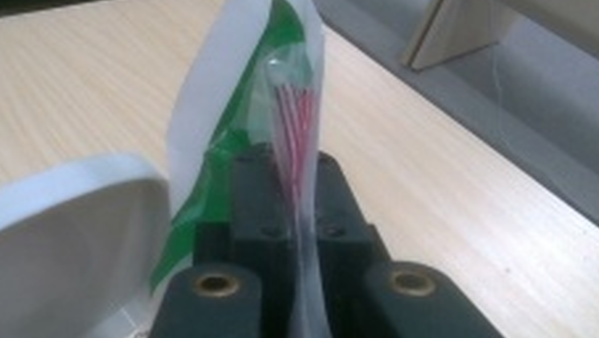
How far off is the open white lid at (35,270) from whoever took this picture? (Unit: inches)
5.4 in
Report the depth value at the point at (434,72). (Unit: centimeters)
192.7 cm
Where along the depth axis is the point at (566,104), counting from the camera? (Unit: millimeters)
2036 mm
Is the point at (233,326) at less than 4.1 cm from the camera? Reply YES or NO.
NO
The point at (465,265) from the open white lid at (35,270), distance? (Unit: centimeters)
32.7 cm
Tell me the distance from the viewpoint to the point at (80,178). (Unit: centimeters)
12.9 cm
